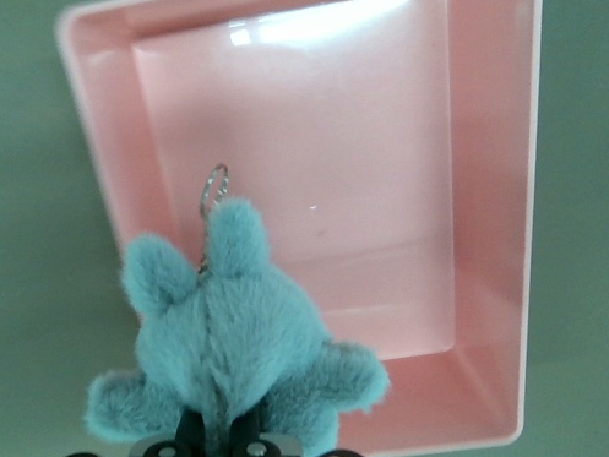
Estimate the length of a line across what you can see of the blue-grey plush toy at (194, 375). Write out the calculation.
Real span ≈ 7.7 cm
Edges: (116, 440), (301, 288)
Span in the image = √((301 − 116)² + (440 − 288)²) = 239 px
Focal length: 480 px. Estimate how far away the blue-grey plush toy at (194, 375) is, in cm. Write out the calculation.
Depth = focal length × real span ÷ span in the image = 480 × 7.7 ÷ 239 = 15.5 cm
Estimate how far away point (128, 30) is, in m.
0.300
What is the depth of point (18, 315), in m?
0.413
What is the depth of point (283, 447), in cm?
12.6
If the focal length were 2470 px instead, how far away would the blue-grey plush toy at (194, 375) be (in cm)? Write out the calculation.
Depth = focal length × real span ÷ span in the image = 2470 × 7.7 ÷ 239 = 79.6 cm
